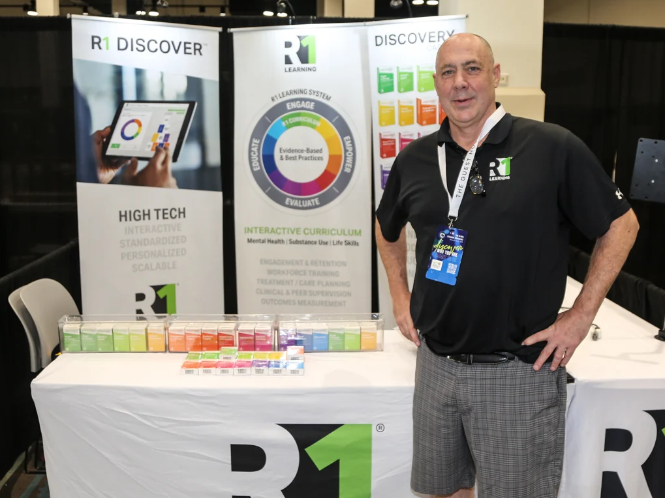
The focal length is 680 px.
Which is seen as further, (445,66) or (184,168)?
(184,168)

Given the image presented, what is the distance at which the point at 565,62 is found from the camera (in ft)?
15.7

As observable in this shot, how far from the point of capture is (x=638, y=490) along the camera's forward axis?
2169mm

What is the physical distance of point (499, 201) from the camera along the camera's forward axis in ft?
5.33

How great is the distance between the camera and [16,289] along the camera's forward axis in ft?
9.81

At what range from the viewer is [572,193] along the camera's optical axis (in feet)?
5.36

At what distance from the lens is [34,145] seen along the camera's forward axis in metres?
4.72

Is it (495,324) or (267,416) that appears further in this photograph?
(267,416)

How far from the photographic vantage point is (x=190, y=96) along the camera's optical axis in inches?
139

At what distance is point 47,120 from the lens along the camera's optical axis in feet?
15.4

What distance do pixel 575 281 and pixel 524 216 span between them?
213 cm

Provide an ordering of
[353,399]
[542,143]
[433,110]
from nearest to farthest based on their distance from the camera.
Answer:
[542,143]
[353,399]
[433,110]

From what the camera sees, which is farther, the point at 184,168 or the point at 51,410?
the point at 184,168

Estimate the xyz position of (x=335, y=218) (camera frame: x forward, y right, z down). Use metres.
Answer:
(3.61, 0.01, -0.16)

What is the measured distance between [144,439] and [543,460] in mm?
1179

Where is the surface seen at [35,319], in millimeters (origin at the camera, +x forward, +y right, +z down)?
(2786, -1206, 285)

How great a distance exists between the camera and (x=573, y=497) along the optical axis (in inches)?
84.9

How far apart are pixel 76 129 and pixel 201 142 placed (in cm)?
63

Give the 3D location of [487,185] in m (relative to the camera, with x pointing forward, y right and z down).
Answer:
(1.66, 0.38, -0.16)

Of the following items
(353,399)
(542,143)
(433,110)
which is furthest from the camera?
(433,110)

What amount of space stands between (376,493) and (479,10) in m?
2.40

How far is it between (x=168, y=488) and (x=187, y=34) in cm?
229

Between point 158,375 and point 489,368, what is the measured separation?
3.45ft
